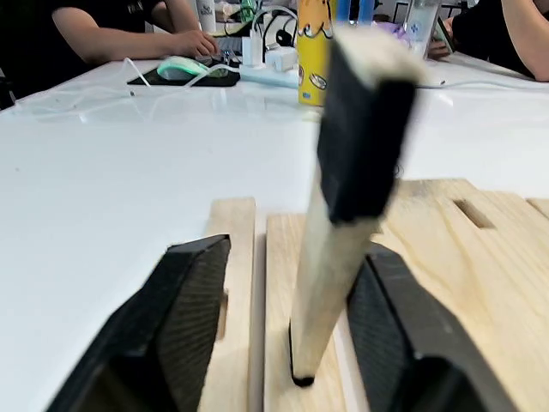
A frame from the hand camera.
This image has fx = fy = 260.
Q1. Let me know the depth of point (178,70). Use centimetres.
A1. 60.3 centimetres

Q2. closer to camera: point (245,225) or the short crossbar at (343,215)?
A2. the short crossbar at (343,215)

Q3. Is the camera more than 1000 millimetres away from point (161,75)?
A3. no

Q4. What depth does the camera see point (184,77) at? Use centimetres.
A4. 60.6 centimetres

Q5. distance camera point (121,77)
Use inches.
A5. 24.5 inches

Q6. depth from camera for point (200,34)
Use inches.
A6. 30.2 inches

